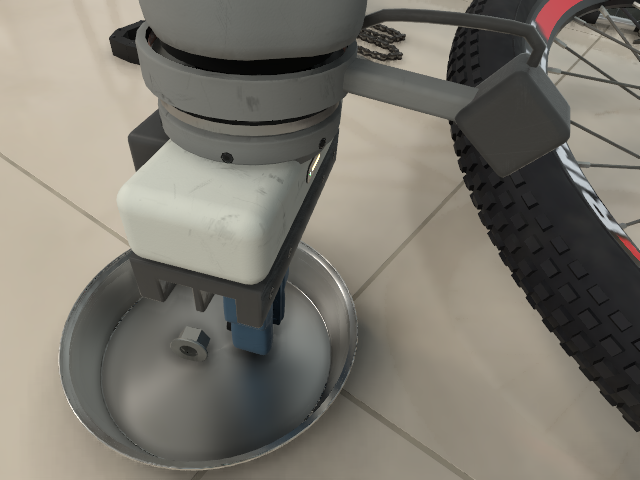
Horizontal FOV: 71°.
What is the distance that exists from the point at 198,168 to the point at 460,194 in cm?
30.7

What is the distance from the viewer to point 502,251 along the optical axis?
0.762 ft

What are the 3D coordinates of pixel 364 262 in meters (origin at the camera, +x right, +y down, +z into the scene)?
(0.033, 0.017, 0.329)

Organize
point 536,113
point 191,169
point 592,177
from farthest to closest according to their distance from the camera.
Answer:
point 592,177 → point 191,169 → point 536,113

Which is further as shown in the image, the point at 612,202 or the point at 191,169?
the point at 612,202

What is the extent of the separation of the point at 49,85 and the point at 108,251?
0.28m

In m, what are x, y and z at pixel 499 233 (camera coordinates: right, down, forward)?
(0.091, -0.003, 0.227)

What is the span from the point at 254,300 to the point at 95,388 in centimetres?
13.7

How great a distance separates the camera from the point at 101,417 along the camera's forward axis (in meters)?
0.21

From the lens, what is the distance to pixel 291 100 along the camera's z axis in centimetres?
12.6

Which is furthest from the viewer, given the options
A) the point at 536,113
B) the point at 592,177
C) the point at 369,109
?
the point at 369,109

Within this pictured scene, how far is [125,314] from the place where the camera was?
267 mm

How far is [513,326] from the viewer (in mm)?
297

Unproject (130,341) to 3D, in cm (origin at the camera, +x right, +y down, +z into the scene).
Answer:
(-10.8, 5.8, 25.4)

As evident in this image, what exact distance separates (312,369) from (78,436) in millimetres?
124

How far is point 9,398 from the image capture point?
238 mm

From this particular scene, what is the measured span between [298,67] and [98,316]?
0.19 meters

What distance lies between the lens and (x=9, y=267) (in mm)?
301

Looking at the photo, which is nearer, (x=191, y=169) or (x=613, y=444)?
(x=191, y=169)

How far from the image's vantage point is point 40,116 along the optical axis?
0.44 meters

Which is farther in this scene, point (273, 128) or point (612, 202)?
point (612, 202)

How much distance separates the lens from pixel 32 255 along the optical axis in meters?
0.31

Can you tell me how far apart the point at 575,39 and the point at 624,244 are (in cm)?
66.0
